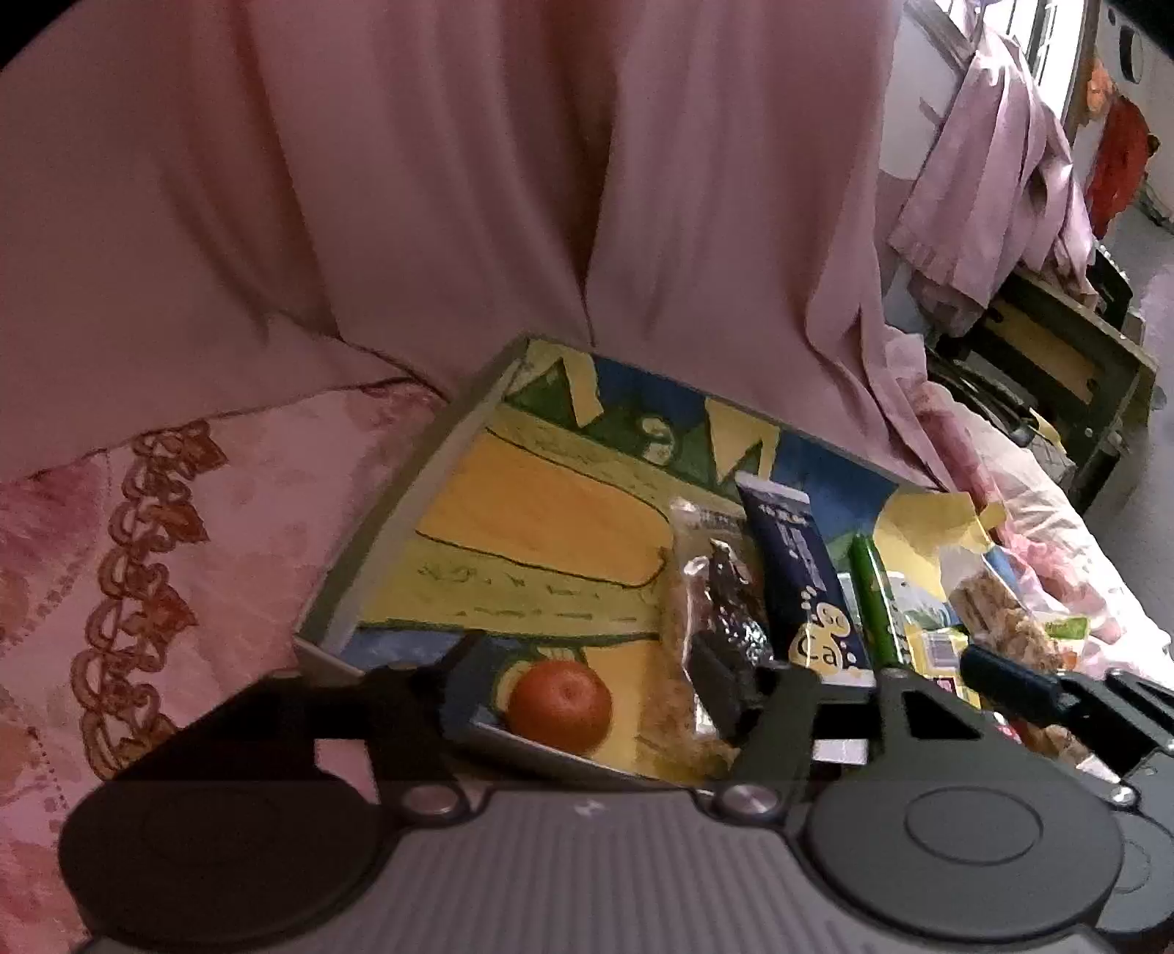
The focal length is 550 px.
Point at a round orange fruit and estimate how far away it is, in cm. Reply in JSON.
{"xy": [560, 706], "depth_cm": 16.2}
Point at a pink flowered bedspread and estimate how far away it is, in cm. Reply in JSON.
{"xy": [147, 529], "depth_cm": 16.3}
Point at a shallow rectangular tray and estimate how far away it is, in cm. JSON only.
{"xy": [396, 557], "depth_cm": 21.1}
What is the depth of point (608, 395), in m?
0.337
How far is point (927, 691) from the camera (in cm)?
8.1
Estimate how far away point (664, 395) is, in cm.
34.1
